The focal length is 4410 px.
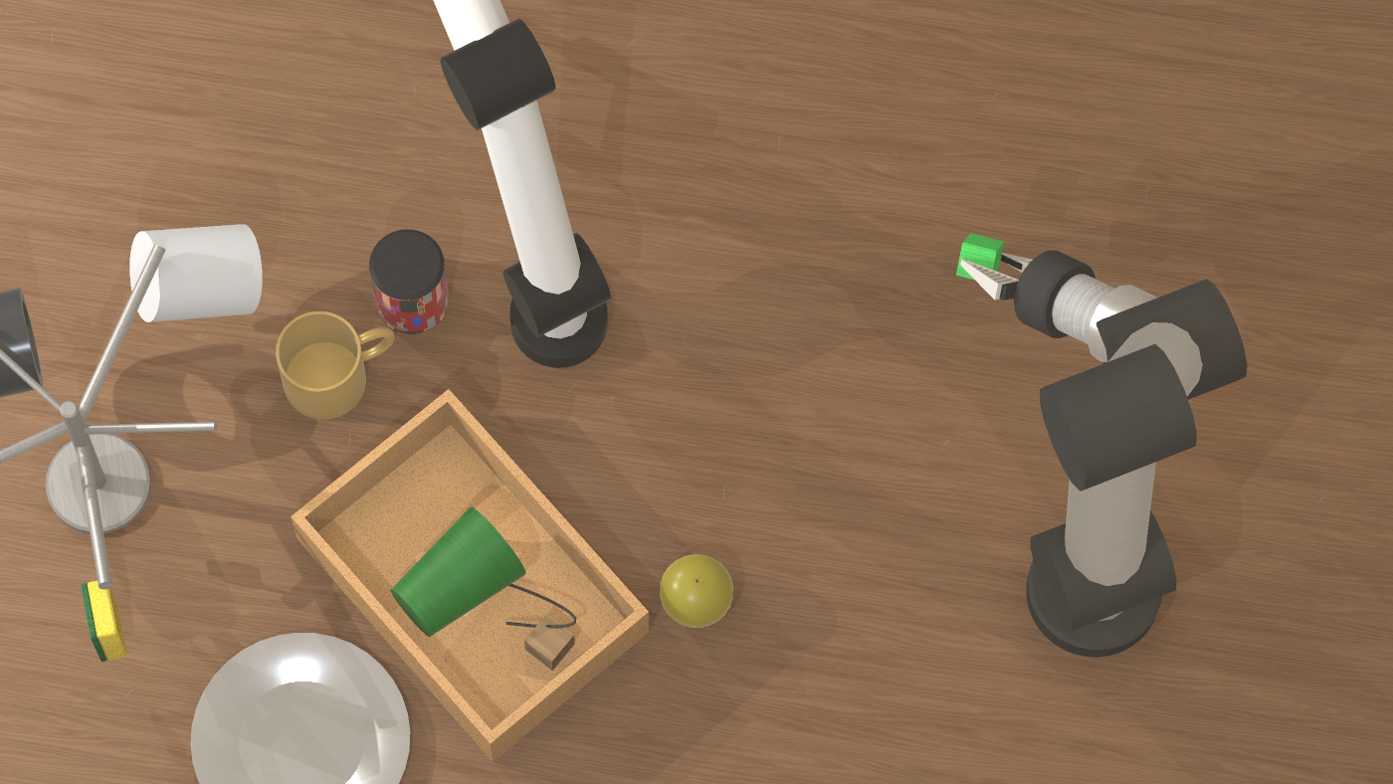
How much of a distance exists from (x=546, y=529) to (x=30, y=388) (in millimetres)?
523

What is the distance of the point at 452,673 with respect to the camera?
430.7cm

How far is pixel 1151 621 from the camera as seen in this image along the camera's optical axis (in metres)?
4.302

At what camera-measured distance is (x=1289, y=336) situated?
4430 mm

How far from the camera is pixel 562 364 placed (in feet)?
14.431

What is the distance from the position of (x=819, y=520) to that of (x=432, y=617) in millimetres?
405

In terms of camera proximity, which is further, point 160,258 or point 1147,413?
point 160,258

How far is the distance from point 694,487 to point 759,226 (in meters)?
0.284

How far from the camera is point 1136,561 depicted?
13.701 ft

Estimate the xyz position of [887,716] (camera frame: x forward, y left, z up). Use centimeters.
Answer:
(430.1, -18.6, -31.7)

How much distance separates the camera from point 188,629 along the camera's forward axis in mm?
4322

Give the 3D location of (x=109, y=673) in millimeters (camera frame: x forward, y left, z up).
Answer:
(4307, 573, -275)

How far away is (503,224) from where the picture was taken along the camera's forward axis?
14.632 feet

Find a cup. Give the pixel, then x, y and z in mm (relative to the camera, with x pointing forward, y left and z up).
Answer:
(458,573), at (4240, 229, -175)

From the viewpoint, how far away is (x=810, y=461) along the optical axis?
4.383m

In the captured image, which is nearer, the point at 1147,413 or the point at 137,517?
the point at 1147,413

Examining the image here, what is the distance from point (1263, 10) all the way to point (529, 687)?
1040mm

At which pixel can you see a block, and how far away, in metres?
(549, 642), 4.283 metres
